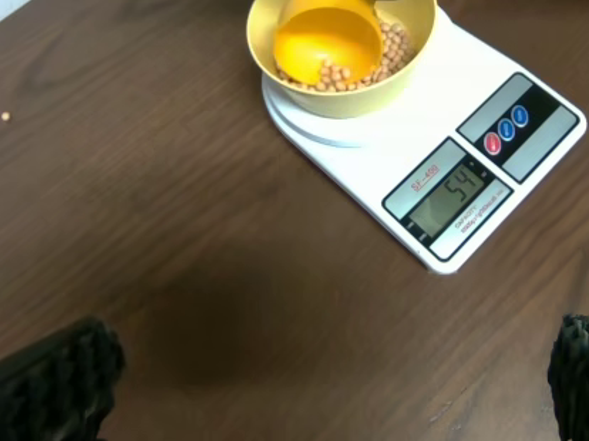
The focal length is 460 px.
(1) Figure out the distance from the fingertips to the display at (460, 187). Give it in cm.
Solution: roughly 21.9 centimeters
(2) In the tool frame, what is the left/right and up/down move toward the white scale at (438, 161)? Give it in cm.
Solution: 6.6 centimeters to the right, then 4.7 centimeters down
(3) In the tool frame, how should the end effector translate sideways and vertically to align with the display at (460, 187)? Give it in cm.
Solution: 7.8 centimeters to the right, then 5.9 centimeters down
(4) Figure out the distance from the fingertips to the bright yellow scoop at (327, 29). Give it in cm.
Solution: roughly 20.5 centimeters
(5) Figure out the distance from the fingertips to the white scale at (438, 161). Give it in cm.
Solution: roughly 22.4 centimeters
